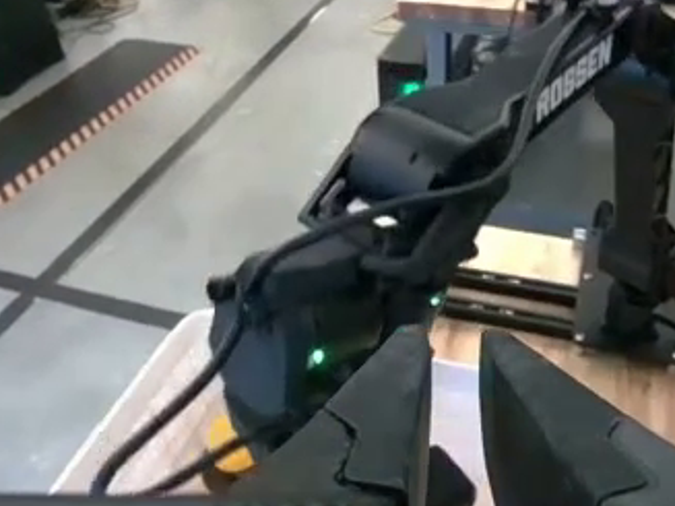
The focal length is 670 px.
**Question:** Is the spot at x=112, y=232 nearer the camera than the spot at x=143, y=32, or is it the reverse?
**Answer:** spot at x=112, y=232

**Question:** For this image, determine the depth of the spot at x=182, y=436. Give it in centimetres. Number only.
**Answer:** 55

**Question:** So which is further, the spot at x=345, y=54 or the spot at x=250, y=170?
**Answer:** spot at x=345, y=54

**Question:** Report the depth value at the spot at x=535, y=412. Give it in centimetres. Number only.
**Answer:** 8

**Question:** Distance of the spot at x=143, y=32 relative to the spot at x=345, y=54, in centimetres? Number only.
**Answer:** 118

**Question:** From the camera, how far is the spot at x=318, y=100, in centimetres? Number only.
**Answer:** 298

